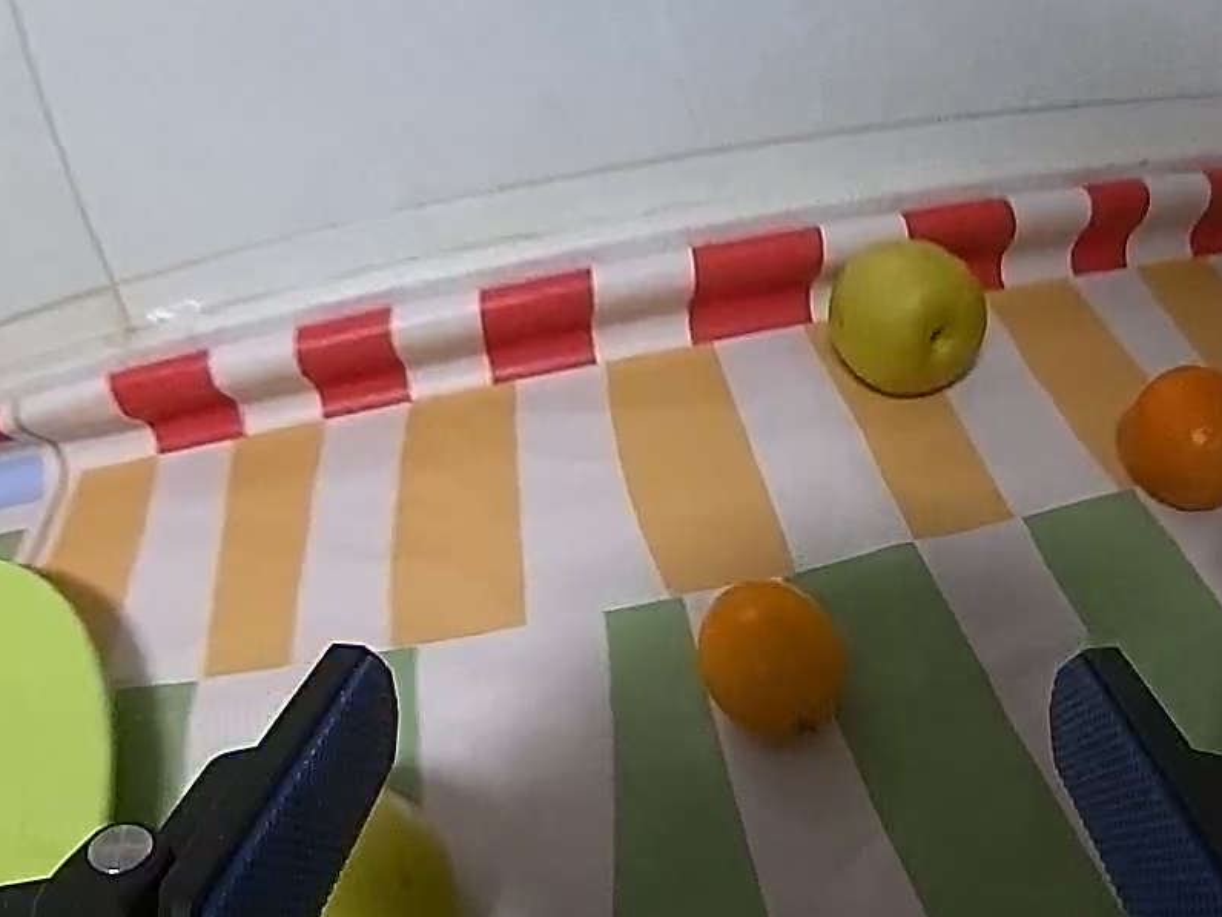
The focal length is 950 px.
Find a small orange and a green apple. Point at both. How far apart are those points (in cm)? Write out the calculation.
Small orange: pixel (769, 659), depth ≈ 19.7 cm
Green apple: pixel (908, 317), depth ≈ 27.7 cm
Gap in the image plane ≈ 9.3 cm
Depth gap = 27.7 - 19.7 = 8.0 cm
Straight-line distance = √(gap in the image plane² + depth gap²) = √(9.3² + 8.0²) = 12.3 cm
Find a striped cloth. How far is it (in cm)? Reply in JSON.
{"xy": [889, 897], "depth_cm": 17.4}
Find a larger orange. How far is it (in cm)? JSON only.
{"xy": [1192, 436], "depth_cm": 23.6}
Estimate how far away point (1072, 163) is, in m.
0.34
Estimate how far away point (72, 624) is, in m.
0.22
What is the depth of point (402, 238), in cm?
30.7
